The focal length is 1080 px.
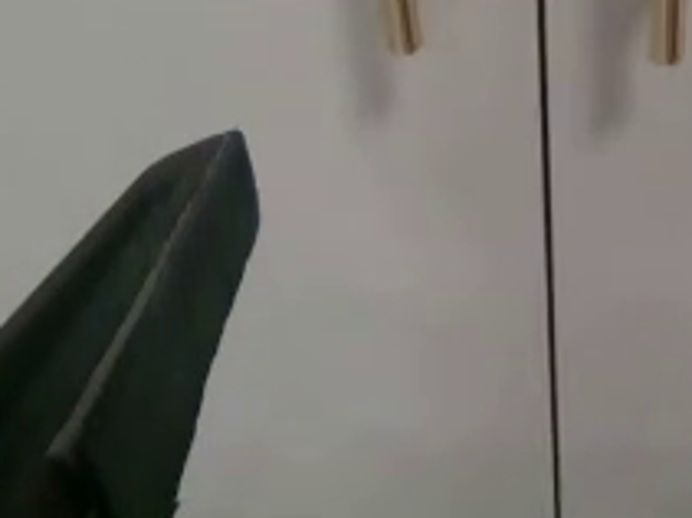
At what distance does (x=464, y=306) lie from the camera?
42.7 cm

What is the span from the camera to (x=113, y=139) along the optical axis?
0.397m

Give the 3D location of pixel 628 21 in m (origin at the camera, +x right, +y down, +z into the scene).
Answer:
(0.087, -0.074, 0.319)

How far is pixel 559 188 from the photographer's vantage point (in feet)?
1.222

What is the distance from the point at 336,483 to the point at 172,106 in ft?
0.740

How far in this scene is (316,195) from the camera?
39.8 centimetres

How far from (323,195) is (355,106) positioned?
4.4 cm

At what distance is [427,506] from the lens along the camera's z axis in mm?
534

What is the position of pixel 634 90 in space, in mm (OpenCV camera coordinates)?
(94, -55, 336)

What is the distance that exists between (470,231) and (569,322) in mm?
61

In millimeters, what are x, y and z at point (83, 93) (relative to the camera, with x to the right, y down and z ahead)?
(-85, -56, 385)

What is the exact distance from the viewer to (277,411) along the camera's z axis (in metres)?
0.497

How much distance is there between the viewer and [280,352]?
0.467 m

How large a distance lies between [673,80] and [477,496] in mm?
260

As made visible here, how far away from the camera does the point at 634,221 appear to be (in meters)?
0.376

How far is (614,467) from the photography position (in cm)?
48.5

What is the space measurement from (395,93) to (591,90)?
0.215 feet
